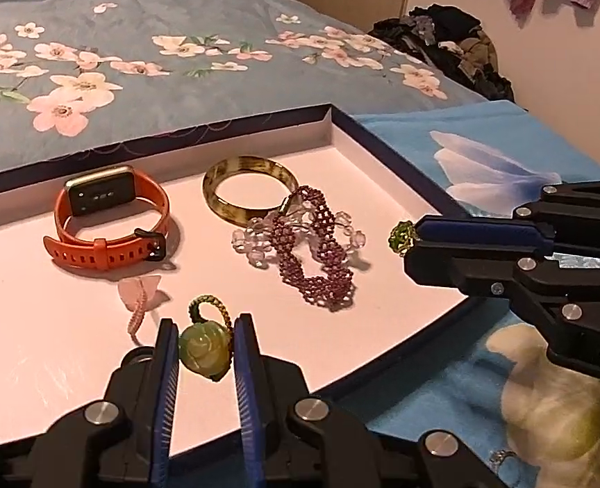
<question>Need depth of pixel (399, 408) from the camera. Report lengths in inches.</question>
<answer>7.3</answer>
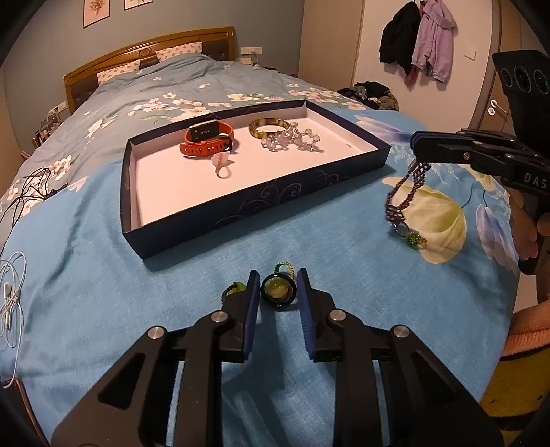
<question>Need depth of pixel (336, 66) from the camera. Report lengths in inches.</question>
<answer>66.1</answer>
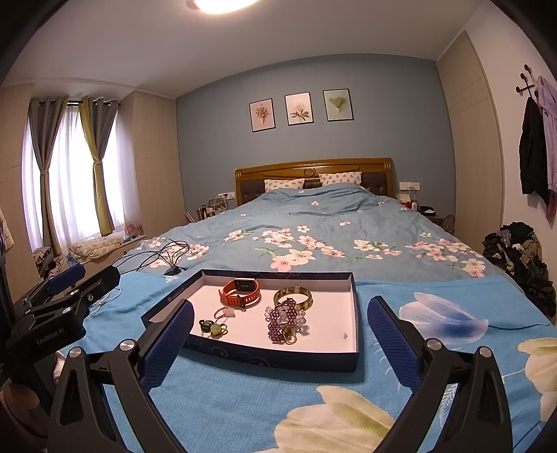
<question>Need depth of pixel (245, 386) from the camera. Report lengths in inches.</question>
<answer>7.3</answer>
